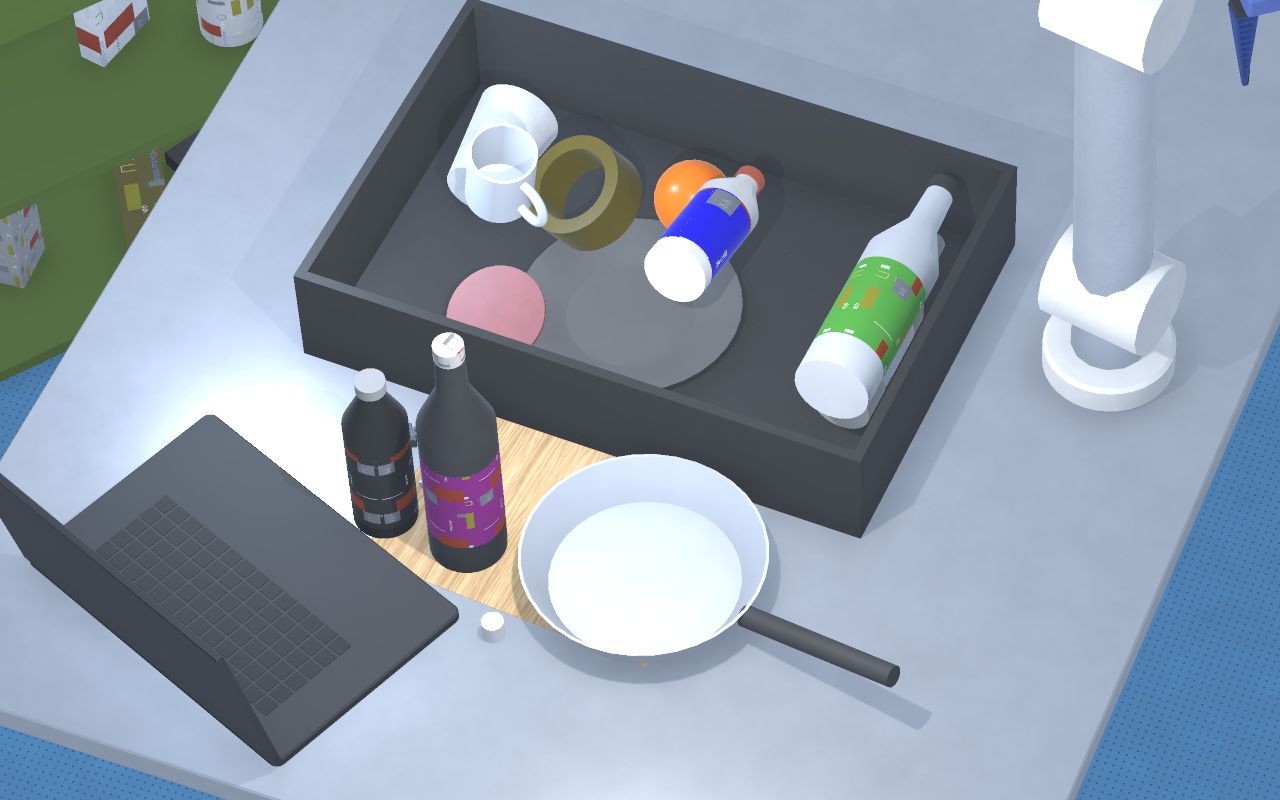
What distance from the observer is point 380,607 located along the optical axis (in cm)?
502.7

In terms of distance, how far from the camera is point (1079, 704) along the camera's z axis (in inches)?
194.52

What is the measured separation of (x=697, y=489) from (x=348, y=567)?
344 mm

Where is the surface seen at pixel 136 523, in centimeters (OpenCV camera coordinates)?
(-48.7, 12.0, 510.0)

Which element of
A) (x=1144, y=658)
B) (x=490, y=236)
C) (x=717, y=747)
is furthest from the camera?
(x=1144, y=658)

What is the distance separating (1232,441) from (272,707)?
65.25 inches

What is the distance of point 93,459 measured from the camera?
16.953ft

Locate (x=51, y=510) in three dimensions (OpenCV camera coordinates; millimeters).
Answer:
(-573, 108, 5130)

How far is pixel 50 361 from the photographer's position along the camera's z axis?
6.365m

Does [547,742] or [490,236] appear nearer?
[547,742]

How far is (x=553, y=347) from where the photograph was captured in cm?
521.2

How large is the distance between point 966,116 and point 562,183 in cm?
43.4

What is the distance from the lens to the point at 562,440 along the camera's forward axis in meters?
5.159

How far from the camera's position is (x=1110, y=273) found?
5.026 metres

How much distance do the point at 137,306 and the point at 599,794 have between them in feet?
2.500

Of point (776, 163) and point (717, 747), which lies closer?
point (717, 747)

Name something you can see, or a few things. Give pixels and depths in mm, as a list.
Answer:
- mug (503, 175): 5265 mm
- bottle (876, 309): 5061 mm

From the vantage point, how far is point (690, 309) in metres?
5.248
